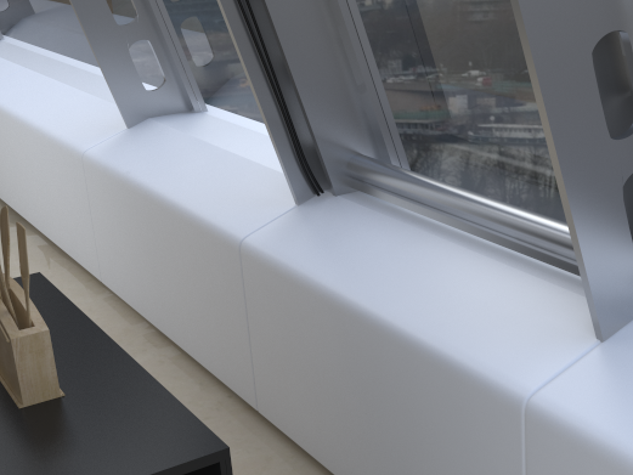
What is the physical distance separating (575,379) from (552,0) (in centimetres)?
75

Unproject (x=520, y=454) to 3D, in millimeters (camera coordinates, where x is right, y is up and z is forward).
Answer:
(423, -451, 2200)

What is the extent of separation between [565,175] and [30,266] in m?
3.67

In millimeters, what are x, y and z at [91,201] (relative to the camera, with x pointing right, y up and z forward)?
(-937, 152, 4614)

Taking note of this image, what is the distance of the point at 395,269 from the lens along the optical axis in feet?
9.19

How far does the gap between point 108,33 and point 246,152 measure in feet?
3.18

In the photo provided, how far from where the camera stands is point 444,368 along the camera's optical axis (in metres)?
2.40

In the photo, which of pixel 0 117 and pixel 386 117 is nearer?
pixel 386 117

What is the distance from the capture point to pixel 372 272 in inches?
111

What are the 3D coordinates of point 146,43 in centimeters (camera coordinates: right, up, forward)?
(-75, 87, 491)

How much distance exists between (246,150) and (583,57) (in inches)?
83.7

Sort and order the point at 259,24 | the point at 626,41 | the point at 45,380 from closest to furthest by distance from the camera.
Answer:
the point at 45,380 < the point at 626,41 < the point at 259,24

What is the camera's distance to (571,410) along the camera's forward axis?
2070mm

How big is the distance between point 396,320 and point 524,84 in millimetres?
643

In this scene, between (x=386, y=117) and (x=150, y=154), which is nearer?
(x=386, y=117)

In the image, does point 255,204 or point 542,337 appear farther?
point 255,204

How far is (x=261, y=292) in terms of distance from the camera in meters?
3.22

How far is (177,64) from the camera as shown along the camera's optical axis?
4.63 meters

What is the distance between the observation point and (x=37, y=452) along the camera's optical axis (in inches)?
65.4

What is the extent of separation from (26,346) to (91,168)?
279 centimetres

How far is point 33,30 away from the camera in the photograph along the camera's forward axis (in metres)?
6.68

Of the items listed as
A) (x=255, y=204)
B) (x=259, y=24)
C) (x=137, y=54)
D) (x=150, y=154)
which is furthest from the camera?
(x=137, y=54)

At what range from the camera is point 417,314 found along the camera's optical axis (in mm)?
2574
